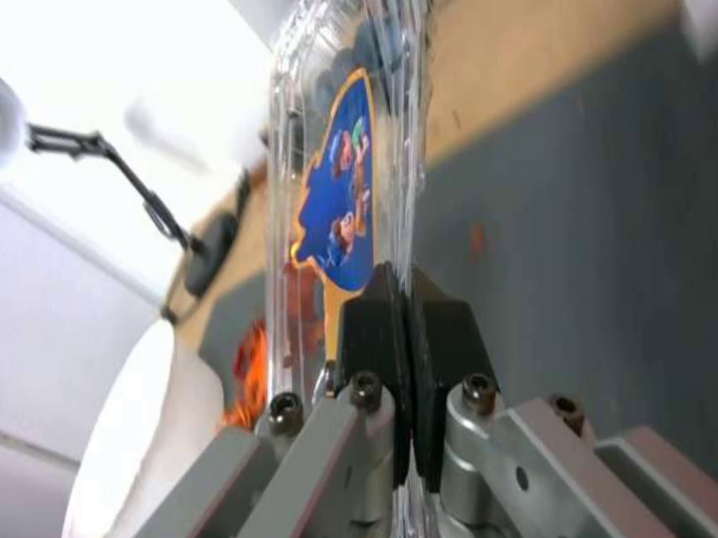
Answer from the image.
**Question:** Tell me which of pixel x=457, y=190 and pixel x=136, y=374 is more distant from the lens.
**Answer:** pixel x=136, y=374

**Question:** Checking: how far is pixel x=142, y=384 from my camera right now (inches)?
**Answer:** approximately 23 inches

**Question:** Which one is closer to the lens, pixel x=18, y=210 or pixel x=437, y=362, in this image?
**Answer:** pixel x=437, y=362

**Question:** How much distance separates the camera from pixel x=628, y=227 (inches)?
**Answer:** approximately 10 inches

